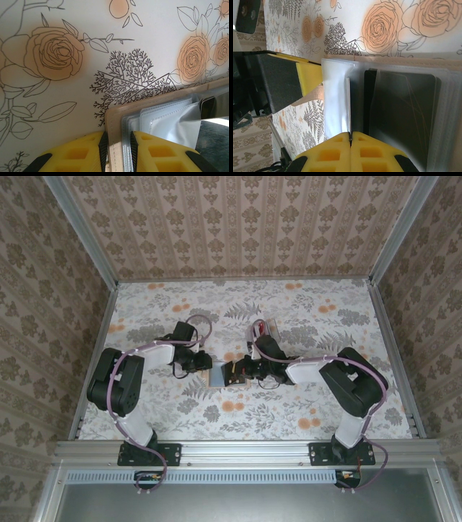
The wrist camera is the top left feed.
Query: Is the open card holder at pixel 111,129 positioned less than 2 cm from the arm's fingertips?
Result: Yes.
